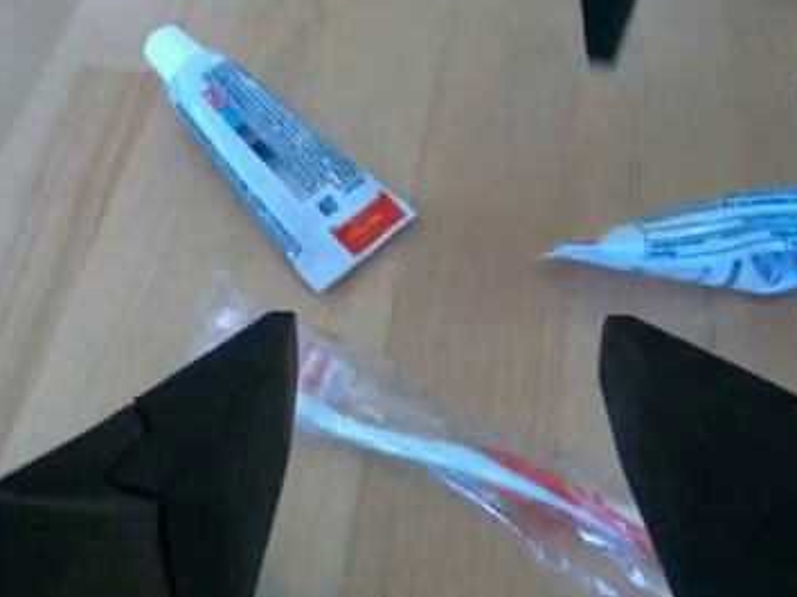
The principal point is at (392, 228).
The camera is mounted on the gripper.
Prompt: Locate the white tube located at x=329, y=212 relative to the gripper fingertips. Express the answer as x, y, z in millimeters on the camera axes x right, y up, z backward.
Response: (-28, 21, -100)

